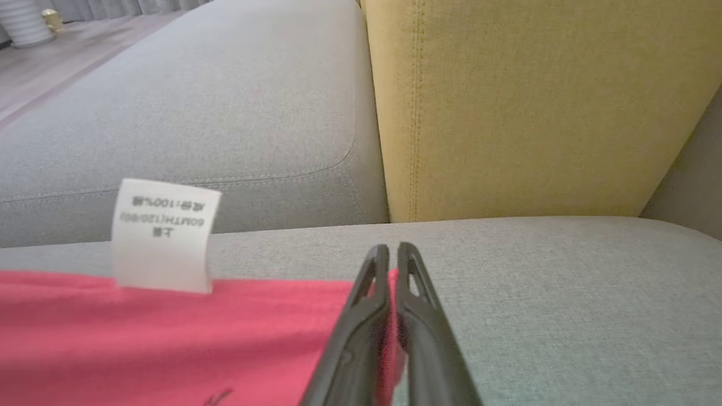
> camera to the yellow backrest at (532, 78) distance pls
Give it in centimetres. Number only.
25.8
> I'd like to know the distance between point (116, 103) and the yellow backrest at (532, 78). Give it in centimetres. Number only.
52.8
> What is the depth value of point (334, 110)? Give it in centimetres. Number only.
48.4
